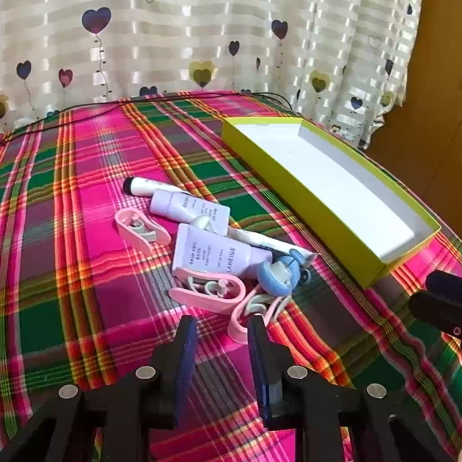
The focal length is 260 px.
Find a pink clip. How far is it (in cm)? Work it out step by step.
Pixel: (136, 229)
Edge pixels: (131, 244), (149, 219)
Size in pixels = √((149 − 131)² + (244 − 219)²) = 31 px
True size ≈ 2.4 cm
Depth = focal length × true size ÷ size in pixels = 260 × 2.4 ÷ 31 = 20.1 cm
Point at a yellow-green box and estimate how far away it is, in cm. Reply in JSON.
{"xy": [363, 216], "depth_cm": 26.7}
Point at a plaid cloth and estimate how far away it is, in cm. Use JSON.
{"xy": [24, 296], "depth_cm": 15.6}
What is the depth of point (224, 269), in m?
0.183
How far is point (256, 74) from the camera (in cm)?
62.0
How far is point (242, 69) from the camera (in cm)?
58.0
